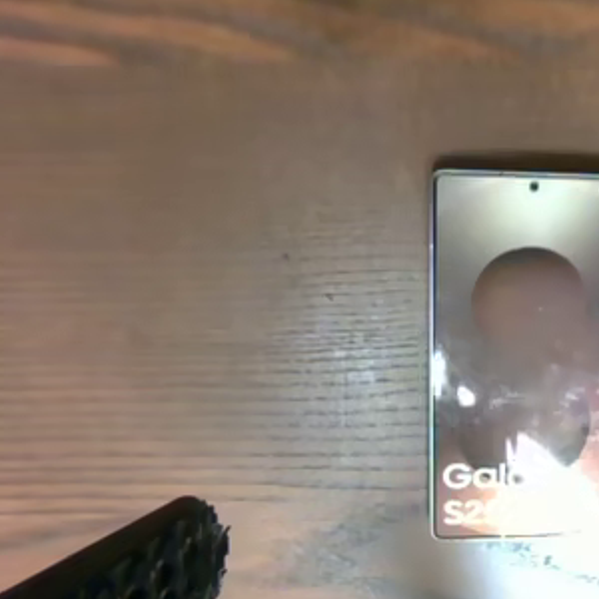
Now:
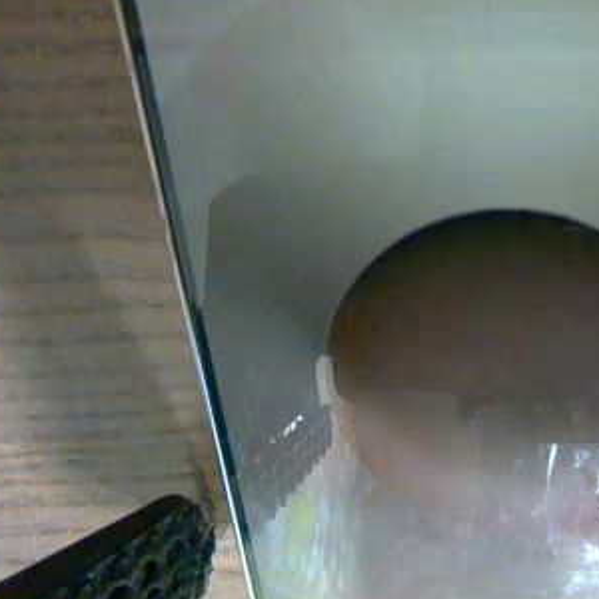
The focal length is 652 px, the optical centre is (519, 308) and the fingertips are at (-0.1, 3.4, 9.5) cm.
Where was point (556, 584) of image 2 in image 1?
[542, 380]
